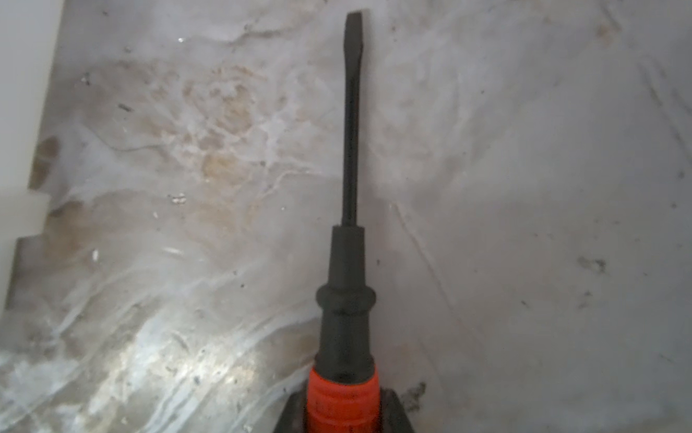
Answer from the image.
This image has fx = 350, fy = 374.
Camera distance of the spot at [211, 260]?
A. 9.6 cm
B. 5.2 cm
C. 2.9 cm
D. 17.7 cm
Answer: A. 9.6 cm
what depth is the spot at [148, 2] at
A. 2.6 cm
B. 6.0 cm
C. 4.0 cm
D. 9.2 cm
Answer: D. 9.2 cm
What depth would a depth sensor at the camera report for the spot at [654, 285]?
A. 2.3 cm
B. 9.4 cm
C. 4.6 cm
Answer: B. 9.4 cm
